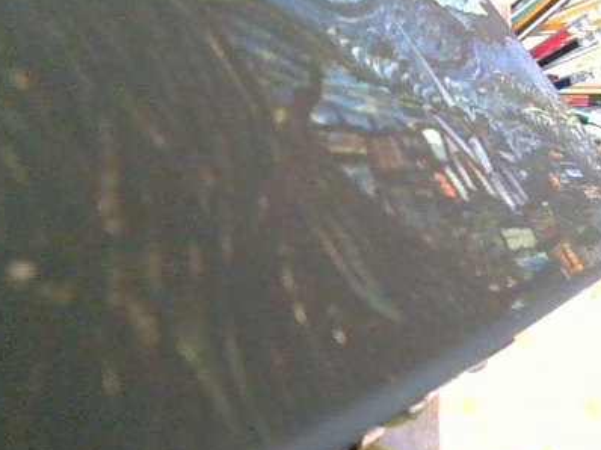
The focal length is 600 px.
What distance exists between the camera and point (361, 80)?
81mm

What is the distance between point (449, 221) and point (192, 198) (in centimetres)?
3.6

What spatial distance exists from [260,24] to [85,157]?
0.030 metres

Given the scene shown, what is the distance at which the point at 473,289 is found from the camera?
0.243ft

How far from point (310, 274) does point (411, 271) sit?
0.046 ft

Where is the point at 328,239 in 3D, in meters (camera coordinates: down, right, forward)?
(0.002, 0.003, 0.065)

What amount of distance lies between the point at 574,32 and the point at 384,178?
33.4 centimetres

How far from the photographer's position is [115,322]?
0.164 feet

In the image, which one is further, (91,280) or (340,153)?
(340,153)

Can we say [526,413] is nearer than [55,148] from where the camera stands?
No

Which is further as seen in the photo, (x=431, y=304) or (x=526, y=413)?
(x=526, y=413)

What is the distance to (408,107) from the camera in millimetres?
85

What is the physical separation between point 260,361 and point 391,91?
4.6 centimetres

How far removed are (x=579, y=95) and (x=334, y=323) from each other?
429mm

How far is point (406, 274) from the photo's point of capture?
0.226 ft

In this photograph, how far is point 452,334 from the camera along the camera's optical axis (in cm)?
6.8

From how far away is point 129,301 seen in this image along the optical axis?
2.01 inches

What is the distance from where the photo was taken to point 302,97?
7.4 cm

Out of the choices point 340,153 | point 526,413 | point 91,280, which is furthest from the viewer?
point 526,413

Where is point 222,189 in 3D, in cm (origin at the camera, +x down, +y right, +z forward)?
(-0.4, -0.8, 6.1)

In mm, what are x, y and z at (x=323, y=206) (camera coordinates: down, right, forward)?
(-2, 3, 67)

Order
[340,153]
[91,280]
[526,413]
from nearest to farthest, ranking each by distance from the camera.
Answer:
[91,280] → [340,153] → [526,413]

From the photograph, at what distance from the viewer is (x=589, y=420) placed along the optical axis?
593mm
